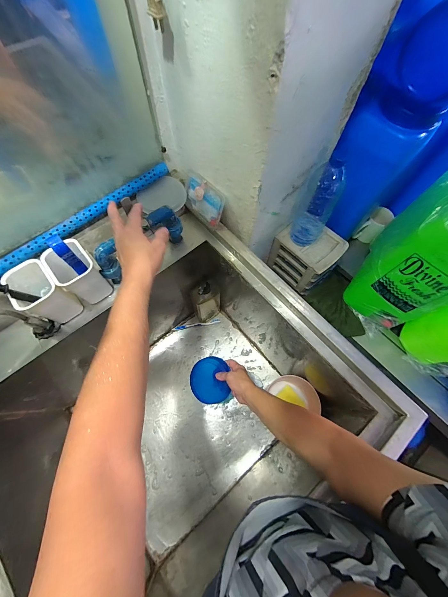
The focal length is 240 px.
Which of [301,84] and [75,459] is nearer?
[75,459]

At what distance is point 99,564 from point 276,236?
679 mm

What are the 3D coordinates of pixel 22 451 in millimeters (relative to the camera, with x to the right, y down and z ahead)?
(-438, 333, 517)

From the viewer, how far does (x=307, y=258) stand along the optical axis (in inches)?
25.62

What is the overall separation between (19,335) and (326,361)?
0.640 meters

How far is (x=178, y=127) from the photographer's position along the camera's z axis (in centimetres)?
49.4

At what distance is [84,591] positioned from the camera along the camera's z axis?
0.502 feet

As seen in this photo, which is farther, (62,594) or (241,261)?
(241,261)

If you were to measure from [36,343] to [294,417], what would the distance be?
535 mm

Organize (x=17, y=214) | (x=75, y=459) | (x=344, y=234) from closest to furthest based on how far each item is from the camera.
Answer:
1. (x=75, y=459)
2. (x=17, y=214)
3. (x=344, y=234)

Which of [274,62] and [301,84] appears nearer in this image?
[274,62]

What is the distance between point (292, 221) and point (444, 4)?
396 millimetres

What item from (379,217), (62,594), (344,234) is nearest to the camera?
(62,594)

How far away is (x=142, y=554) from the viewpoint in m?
0.200

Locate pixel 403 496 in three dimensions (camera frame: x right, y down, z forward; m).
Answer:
(0.180, 0.198, 0.238)

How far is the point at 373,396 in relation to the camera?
45.5 centimetres

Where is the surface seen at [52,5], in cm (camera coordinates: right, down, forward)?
(-98.2, -167.6, 136.2)

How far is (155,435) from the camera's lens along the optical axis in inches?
30.46

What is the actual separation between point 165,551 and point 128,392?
718 millimetres

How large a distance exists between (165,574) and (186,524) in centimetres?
10.8

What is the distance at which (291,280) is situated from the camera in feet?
2.600

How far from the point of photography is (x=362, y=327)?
0.731 metres

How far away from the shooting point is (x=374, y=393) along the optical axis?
453 mm
